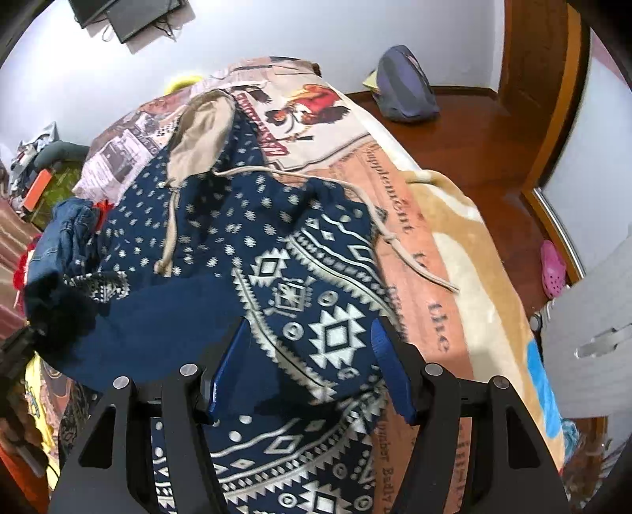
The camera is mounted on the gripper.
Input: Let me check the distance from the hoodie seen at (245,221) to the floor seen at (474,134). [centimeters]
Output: I'd say 137.9 cm.
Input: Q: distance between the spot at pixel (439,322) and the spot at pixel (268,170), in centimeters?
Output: Approximately 22.8 cm.
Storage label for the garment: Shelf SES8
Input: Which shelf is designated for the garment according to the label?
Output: Shelf SES8
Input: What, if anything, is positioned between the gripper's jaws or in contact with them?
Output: A dark blue patterned garment
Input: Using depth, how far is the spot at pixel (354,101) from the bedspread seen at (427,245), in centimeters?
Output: approx 146.5 cm
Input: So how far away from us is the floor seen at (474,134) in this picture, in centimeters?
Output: About 96.9 cm from the camera.
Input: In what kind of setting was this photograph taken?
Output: It was taken indoors, in a room with white walls and a reddish-brown floor.
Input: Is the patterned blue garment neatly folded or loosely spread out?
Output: The garment is loosely spread out.
